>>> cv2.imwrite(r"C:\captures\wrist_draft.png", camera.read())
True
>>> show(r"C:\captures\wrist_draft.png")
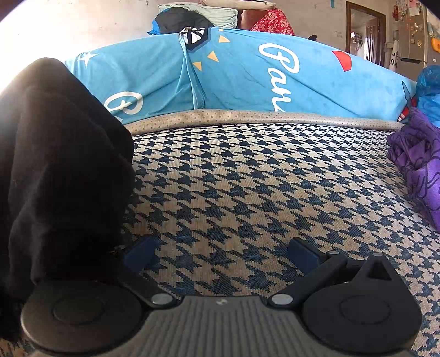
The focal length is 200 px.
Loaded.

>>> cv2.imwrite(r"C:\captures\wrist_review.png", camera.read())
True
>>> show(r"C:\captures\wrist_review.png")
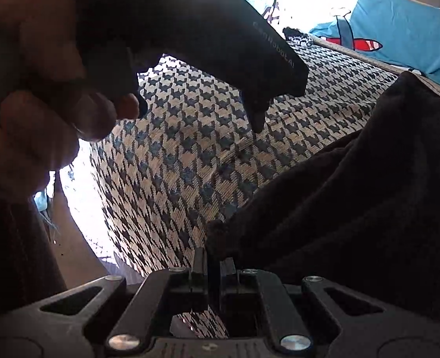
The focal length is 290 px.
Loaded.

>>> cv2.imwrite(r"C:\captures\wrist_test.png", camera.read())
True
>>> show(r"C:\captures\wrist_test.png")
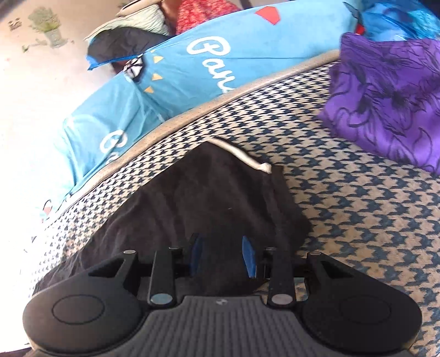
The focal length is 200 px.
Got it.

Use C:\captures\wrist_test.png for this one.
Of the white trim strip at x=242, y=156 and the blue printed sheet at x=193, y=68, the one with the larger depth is the blue printed sheet.
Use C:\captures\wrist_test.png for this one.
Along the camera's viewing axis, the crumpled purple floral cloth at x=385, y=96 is 15.6 cm out.
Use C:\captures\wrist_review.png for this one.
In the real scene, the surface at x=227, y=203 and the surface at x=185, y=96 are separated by 13.7 cm, point to point.
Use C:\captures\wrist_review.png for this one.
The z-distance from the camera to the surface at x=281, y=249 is 16.7 cm.
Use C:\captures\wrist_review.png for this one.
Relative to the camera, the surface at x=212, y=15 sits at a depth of 12.2 cm.
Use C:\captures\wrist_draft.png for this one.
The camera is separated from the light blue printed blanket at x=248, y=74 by 31.5 cm.
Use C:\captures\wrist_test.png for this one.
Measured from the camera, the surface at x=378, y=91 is 15.8 cm away.
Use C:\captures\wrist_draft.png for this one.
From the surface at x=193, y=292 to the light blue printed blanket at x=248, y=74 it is 33.8 cm.
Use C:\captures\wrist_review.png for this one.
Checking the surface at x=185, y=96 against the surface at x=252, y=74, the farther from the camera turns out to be the surface at x=185, y=96.
